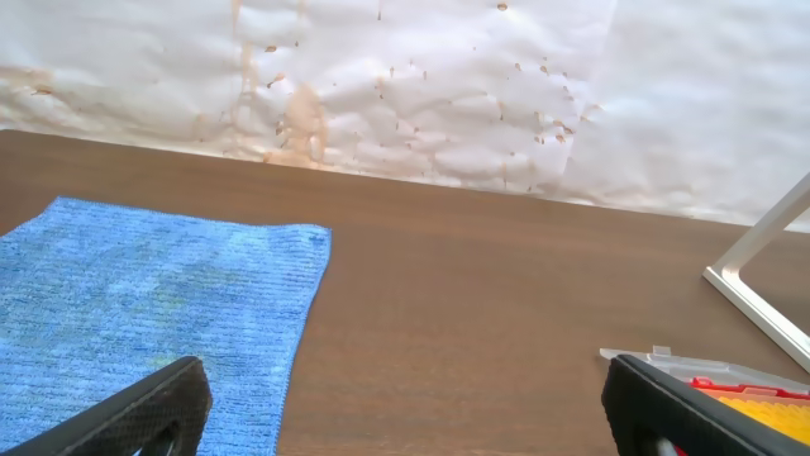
Along the approach direction, how far must the gripper still advance to reach the cloth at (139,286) (m)?
0.202 m
Looking at the image, is the cloth situated on the gripper's left or right?
left
